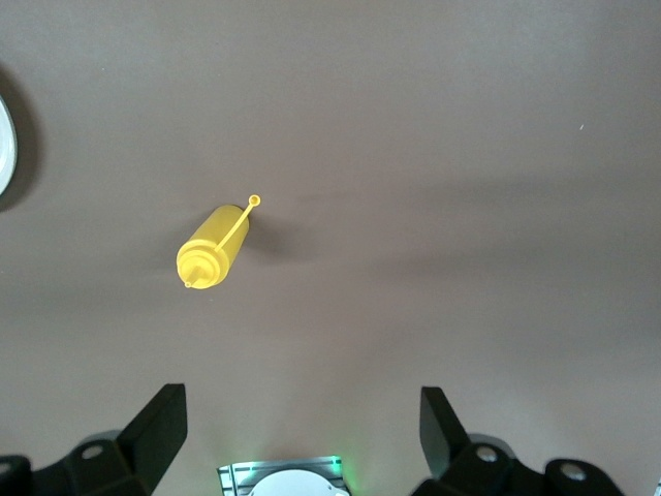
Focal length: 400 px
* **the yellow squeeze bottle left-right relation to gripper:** left
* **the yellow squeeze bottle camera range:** 35.3cm
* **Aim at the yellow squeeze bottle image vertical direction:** up
